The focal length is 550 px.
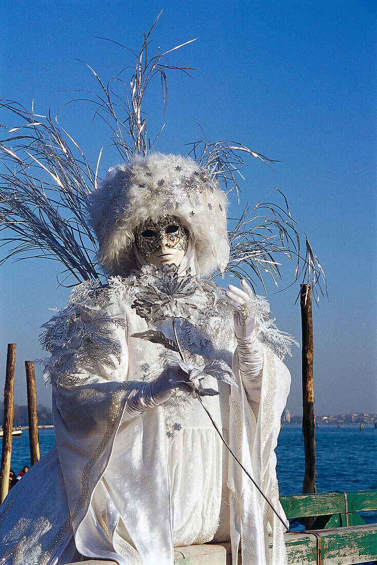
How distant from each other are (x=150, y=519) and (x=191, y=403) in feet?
1.57

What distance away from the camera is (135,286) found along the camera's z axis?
239cm

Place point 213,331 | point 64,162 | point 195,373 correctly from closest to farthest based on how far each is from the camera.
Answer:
point 195,373
point 213,331
point 64,162

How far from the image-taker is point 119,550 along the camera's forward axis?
1.93 m

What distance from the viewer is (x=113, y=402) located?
1968 millimetres

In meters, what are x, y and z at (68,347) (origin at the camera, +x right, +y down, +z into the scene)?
(-0.45, 0.25, 2.10)

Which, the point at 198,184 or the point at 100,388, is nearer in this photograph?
the point at 100,388

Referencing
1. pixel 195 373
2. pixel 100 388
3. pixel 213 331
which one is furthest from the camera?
pixel 213 331

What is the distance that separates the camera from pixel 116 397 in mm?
1964

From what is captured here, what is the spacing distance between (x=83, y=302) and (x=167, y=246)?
505 millimetres

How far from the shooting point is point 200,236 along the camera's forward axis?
8.57ft

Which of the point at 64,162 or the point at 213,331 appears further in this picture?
the point at 64,162

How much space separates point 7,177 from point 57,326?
102cm

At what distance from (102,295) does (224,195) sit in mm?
807

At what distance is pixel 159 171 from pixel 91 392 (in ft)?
3.40

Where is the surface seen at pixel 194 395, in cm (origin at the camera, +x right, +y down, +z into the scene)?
(2, 33, 161)

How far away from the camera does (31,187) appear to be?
2.77m

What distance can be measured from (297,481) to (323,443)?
2335cm

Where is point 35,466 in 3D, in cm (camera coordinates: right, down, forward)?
(-66, 80, 239)

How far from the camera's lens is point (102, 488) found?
2086 mm

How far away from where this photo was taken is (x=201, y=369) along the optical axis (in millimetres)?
2238

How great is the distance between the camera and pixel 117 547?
194 centimetres

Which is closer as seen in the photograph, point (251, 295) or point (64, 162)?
point (251, 295)
